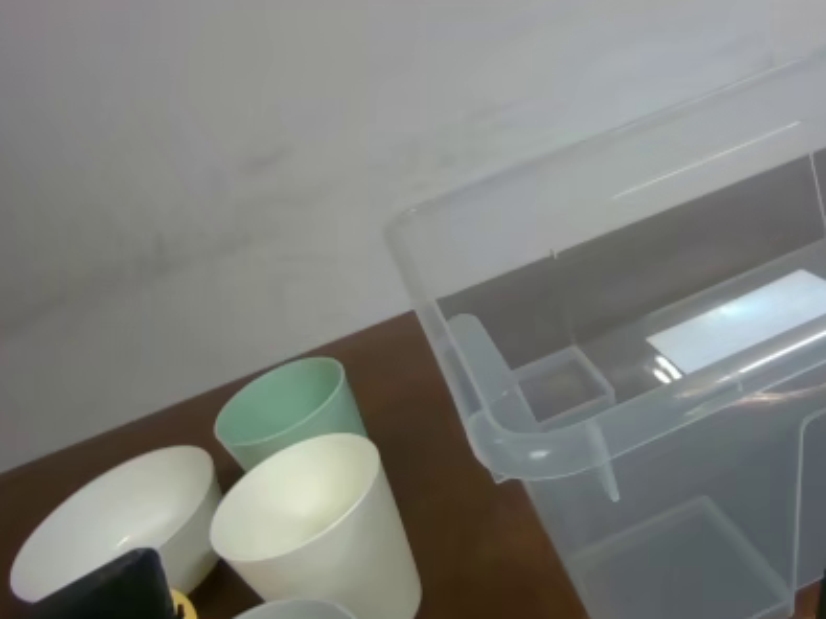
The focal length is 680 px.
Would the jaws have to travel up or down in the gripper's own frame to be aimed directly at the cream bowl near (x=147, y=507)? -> Down.
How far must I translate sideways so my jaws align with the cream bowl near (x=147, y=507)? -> Left: 23.3 centimeters.
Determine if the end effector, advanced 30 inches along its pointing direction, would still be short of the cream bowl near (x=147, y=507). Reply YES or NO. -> NO.
